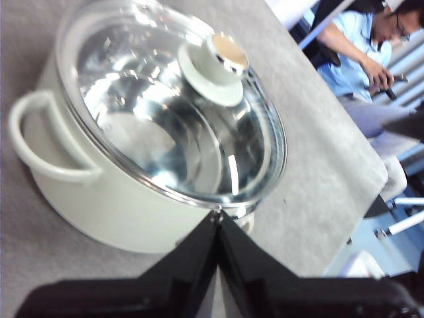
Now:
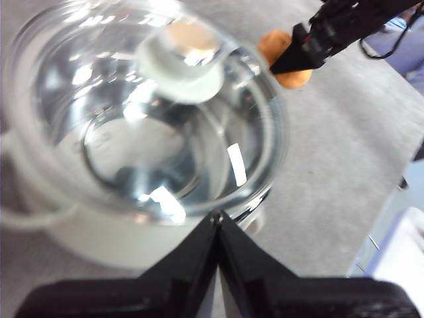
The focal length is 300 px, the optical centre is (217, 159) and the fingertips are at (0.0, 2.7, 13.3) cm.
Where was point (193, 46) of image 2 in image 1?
[227, 57]
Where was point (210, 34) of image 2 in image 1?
[242, 51]
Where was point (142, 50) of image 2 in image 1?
[181, 52]
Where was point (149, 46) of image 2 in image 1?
[187, 50]
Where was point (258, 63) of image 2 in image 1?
[263, 91]
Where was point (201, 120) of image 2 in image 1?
[201, 130]
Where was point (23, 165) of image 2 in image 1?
[56, 118]
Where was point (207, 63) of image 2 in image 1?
[239, 74]
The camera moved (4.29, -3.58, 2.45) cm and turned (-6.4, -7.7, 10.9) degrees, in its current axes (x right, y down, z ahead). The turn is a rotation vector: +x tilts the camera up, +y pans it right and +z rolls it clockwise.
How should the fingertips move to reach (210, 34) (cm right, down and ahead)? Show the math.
Match in image 1: (242, 51)
Lens distortion: small
Without the rotation = (242, 51) rotated by (6.4, 7.7, -10.9) degrees = (260, 2)
Parallax in x = 260 − 210 = 50 px
Pixels from centre = 260 − 217 = 43 px
Depth = (focal length × move right − pixels from centre × move ahead) / parallax = (300 × 4.29 − 43 × 2.45) / 50 = (1287 − 105.35) / 50 = 1181.65 / 50 = 23.6 cm
Right of the camera = (x − centre x) × depth / focal length = (210 − 217) × 23.6 / 300 = -0.6 cm
Down from the camera = (y − centre y) × depth / focal length = (34 − 159) × 23.6 / 300 = -9.8 cm
From the fingertips = (right, down, depth) − fingertips = (-0.6, -9.8, 23.6) − (0.0, 2.7, 13.3) = (-0.6, -12.5, 10.3) cm
Between the fingers? no
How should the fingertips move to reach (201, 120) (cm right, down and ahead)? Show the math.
Match in image 1: (201, 130)
Lens distortion: small
Without the rotation = (201, 130) rotated by (6.4, 7.7, -10.9) degrees = (233, 96)
Parallax in x = 233 − 201 = 32 px
Pixels from centre = 233 − 217 = 16 px
Depth = (focal length × move right − pixels from centre × move ahead) / parallax = (300 × 4.29 − 16 × 2.45) / 32 = (1287 − 39.2) / 32 = 1247.8 / 32 = 39.0 cm
Right of the camera = (x − centre x) × depth / focal length = (201 − 217) × 39.0 / 300 = -2.1 cm
Down from the camera = (y − centre y) × depth / focal length = (120 − 159) × 39.0 / 300 = -5.1 cm
From the fingertips = (right, down, depth) − fingertips = (-2.1, -5.1, 39.0) − (0.0, 2.7, 13.3) = (-2.1, -7.8, 25.7) cm
Between the fingers? no
